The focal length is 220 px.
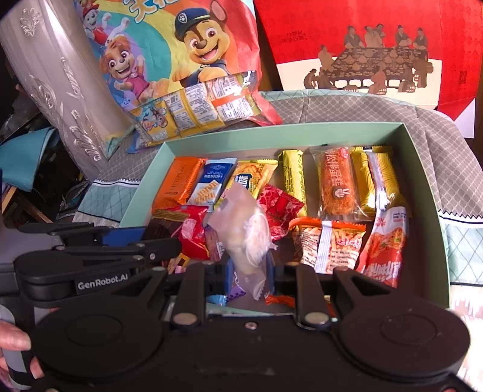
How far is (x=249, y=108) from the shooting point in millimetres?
388

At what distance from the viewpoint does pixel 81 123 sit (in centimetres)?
47.6

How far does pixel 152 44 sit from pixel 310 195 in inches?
15.87

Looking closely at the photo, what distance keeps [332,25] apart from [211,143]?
30.4 centimetres

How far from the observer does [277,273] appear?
96 mm

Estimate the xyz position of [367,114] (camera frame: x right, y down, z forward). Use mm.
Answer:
(213, -153, 347)

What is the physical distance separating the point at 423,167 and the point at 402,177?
0.06 metres

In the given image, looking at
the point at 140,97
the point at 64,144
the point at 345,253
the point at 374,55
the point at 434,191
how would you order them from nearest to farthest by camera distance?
the point at 345,253, the point at 434,191, the point at 374,55, the point at 140,97, the point at 64,144

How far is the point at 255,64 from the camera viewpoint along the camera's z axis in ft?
1.09

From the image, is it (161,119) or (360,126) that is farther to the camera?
(161,119)

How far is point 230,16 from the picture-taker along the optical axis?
0.947 ft

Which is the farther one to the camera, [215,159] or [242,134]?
[215,159]

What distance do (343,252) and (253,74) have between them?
0.32 m

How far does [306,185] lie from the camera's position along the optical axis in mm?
282

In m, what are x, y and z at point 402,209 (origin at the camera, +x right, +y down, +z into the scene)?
(0.168, 0.012, 0.205)

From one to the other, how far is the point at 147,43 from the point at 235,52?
186 millimetres

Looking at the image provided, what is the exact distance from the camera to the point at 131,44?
1.066ft

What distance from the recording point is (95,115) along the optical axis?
51.5 cm

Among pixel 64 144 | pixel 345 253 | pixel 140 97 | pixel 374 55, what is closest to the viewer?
pixel 345 253

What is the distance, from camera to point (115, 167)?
489 millimetres

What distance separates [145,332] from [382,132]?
12.79 inches

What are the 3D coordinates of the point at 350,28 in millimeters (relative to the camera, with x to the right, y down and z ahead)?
(177, -303, 281)

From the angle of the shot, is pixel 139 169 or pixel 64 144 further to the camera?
pixel 64 144
